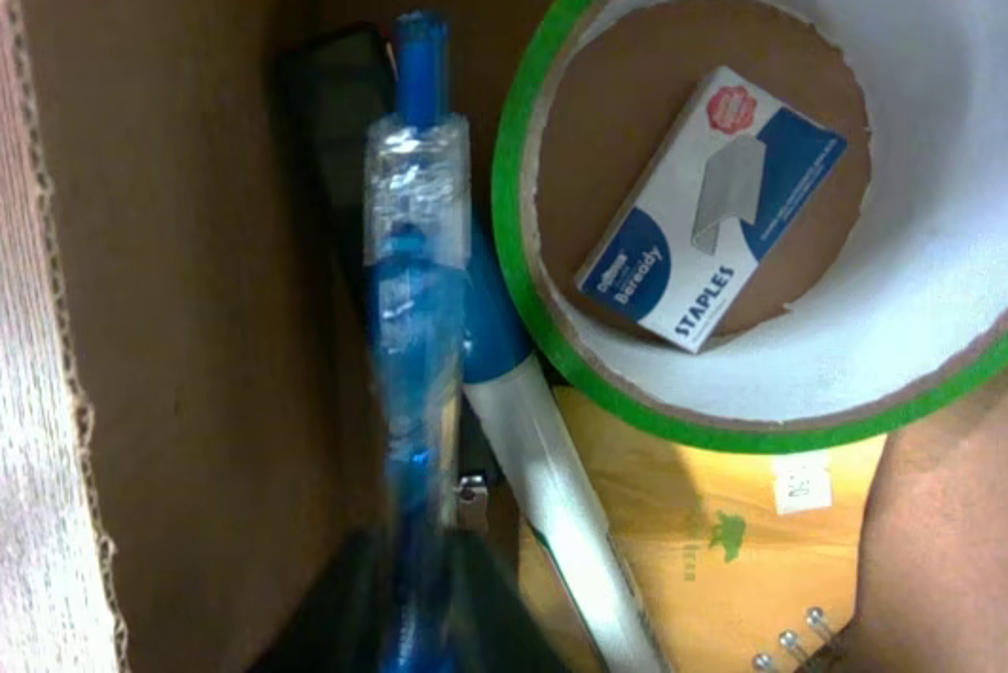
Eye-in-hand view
Q1. In this image, is the box at (739,167) narrower than 0.01 metres?
[A] Yes [B] No
A1. [B]

Q2. What does the box at (739,167) measure lengthwise?
[A] 0.03 metres [B] 0.01 metres [C] 0.05 metres [D] 0.02 metres
A2. [C]

Q3. From the camera, how far is the green tape roll at (736,436)?
[A] 0.10 metres [B] 0.21 metres [C] 0.05 metres [D] 0.43 metres
A3. [A]

